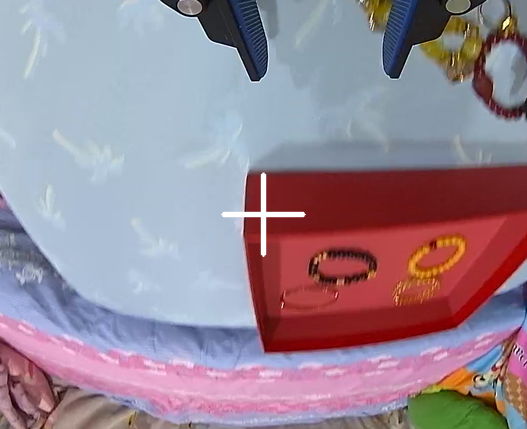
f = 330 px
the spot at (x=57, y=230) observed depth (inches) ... 11
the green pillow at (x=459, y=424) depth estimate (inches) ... 27
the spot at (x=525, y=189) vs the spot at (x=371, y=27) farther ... spot at (x=525, y=189)
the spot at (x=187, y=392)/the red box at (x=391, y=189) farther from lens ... spot at (x=187, y=392)
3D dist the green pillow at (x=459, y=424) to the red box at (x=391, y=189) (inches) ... 36
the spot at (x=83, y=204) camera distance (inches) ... 9
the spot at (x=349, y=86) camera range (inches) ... 6
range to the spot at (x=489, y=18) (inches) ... 5
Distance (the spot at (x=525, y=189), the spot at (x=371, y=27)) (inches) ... 7
